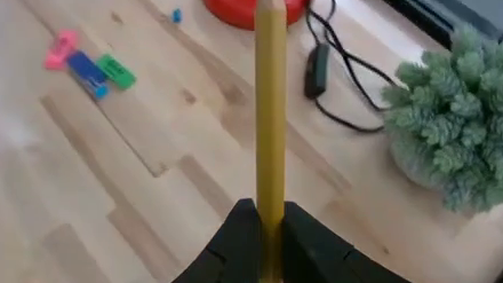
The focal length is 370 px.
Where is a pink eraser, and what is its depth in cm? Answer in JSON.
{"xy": [65, 41], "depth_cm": 42.8}
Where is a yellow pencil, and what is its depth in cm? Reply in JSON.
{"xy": [271, 4], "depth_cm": 8.4}
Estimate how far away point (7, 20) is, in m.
0.446
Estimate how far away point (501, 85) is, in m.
0.263
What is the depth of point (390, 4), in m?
0.469
